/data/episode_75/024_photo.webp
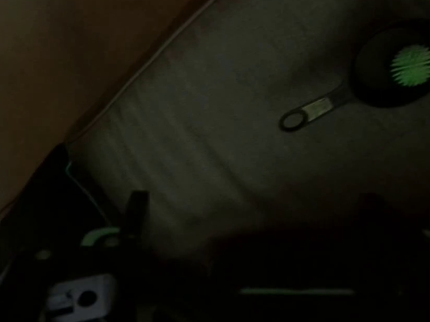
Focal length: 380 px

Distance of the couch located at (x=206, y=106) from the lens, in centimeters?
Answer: 49.4 centimeters
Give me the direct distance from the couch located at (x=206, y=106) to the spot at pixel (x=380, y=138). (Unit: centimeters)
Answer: 20.5 centimeters
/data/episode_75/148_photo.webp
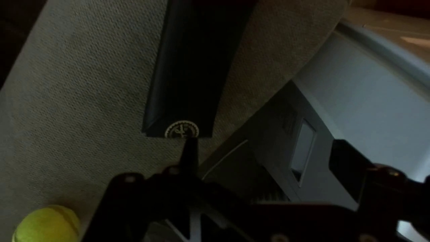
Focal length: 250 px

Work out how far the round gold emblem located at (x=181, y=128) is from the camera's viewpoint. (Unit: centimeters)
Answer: 23.4 centimeters
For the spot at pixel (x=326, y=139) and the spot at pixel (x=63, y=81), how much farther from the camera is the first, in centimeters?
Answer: 9.8 centimeters
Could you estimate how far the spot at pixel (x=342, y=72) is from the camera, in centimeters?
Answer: 30.0 centimeters
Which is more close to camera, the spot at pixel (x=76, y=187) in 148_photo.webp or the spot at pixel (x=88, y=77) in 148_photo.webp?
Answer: The spot at pixel (x=88, y=77) in 148_photo.webp
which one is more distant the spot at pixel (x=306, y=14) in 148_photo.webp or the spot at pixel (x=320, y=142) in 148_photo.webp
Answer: The spot at pixel (x=320, y=142) in 148_photo.webp
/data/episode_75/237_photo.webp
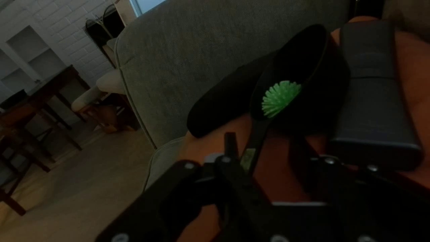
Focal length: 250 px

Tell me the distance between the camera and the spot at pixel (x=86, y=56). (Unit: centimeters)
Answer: 242.5 centimeters
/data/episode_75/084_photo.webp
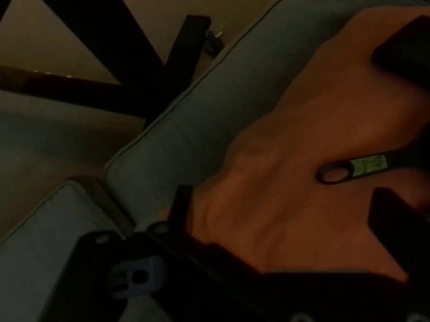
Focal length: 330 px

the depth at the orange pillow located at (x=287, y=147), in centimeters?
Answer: 32.2 centimeters
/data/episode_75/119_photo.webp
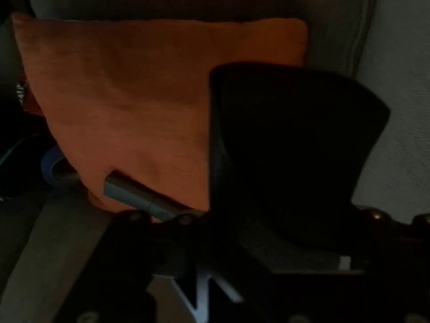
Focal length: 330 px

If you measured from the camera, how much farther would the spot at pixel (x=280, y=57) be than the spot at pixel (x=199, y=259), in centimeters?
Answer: 30.4 centimeters
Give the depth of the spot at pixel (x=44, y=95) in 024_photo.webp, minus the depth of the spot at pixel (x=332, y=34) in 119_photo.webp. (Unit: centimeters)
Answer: 65.4 centimeters
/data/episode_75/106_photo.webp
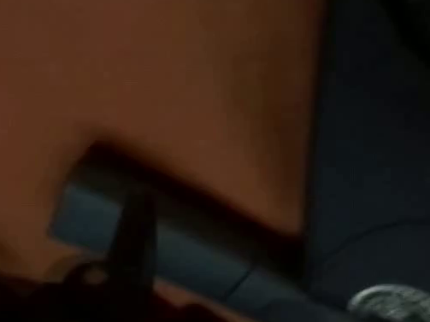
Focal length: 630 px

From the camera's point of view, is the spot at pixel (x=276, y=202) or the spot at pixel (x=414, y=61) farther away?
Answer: The spot at pixel (x=276, y=202)
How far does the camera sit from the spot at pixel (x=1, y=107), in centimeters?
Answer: 23.7 centimeters
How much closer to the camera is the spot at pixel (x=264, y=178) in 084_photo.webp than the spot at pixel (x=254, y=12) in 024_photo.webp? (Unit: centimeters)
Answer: 10.8 centimeters
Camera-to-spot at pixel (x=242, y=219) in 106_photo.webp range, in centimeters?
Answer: 24.2 centimeters
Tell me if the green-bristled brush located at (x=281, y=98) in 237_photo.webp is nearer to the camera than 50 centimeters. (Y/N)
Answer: Y
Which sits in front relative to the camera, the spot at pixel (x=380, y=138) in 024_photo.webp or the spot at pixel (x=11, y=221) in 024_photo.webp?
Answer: The spot at pixel (x=380, y=138) in 024_photo.webp
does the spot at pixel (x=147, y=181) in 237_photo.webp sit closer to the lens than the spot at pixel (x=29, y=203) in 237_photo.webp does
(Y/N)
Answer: Y
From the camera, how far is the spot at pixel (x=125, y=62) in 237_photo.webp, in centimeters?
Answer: 56.3 centimeters
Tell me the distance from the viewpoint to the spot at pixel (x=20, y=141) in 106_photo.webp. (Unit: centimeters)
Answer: 24.8 centimeters
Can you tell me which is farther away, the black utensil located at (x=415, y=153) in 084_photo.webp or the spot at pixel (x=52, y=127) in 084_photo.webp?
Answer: The spot at pixel (x=52, y=127) in 084_photo.webp
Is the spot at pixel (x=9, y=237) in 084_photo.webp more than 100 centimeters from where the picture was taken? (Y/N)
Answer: N
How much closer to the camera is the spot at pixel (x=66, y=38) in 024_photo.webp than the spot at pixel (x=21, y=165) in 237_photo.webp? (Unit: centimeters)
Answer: 131.8 centimeters
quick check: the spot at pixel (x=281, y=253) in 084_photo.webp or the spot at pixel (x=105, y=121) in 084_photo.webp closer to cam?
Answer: The spot at pixel (x=281, y=253) in 084_photo.webp
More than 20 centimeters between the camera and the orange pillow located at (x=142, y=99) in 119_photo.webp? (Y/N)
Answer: Y
